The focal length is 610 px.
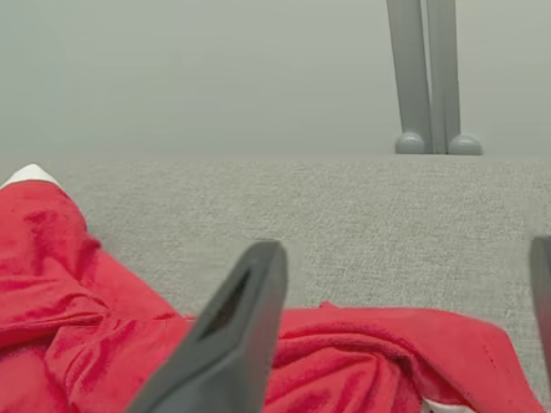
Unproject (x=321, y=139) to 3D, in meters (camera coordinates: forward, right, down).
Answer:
(0.803, 0.062, -0.087)

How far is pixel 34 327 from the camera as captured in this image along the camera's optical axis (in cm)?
29.1

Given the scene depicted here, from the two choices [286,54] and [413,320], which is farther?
[286,54]

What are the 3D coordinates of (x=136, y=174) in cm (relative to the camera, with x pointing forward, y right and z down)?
(49.4, -10.3, -2.4)

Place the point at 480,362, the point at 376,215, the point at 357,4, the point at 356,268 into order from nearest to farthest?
the point at 480,362, the point at 356,268, the point at 376,215, the point at 357,4

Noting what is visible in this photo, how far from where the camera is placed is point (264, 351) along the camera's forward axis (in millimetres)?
93

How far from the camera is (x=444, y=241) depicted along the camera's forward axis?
0.332 m

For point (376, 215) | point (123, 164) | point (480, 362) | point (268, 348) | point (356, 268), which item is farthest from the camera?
point (123, 164)

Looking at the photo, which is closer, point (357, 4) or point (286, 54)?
point (357, 4)

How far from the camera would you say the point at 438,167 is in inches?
16.55

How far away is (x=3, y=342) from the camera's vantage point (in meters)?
0.297

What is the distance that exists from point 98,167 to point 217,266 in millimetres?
206

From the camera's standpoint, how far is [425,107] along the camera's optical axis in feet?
2.371

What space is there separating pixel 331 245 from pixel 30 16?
2.246 feet

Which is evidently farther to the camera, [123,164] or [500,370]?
[123,164]

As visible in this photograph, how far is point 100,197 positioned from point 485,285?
0.962 ft

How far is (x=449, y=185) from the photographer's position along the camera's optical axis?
39.2 centimetres

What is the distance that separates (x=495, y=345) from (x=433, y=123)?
539mm

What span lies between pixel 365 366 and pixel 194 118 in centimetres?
69.2

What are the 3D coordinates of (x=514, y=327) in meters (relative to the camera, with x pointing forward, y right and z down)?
(0.265, 0.109, 0.056)

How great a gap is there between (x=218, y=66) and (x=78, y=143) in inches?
11.06

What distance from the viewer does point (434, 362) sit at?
0.204 meters

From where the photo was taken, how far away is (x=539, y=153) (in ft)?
2.253
